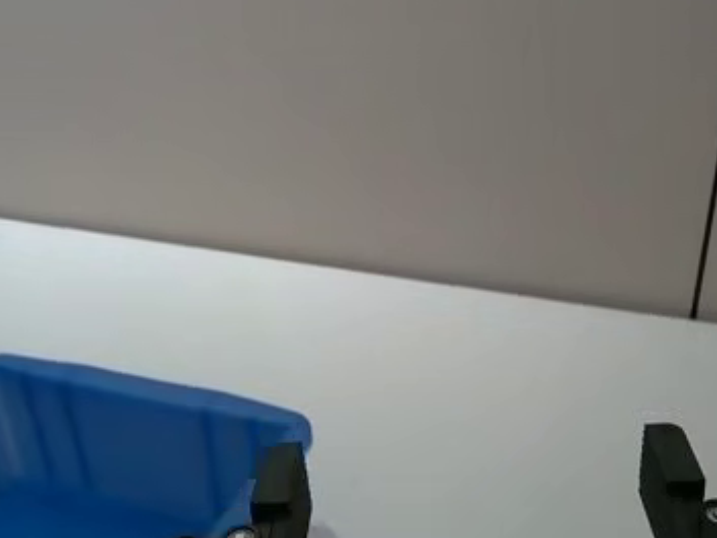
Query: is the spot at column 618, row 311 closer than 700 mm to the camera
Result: yes
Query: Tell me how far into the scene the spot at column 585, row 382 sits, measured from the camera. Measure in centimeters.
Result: 49.0 cm or so.
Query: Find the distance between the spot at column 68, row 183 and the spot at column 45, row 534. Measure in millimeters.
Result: Looks like 381 mm.
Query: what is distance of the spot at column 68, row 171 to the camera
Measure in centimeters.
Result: 70.5 cm from the camera.
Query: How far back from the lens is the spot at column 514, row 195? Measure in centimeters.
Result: Depth: 56.5 cm.
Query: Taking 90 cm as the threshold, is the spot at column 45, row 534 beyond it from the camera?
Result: no
